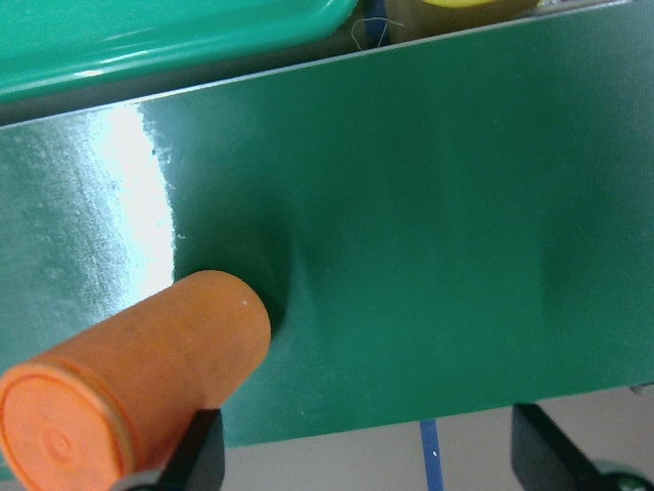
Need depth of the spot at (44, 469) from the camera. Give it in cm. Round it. 12 cm
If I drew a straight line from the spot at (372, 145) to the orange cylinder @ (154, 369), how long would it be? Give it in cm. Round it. 10 cm
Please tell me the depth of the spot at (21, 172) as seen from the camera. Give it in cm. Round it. 17 cm
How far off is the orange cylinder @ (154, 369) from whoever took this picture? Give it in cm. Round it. 13 cm
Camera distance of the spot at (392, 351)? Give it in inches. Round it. 8 in
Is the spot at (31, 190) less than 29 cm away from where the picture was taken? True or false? true
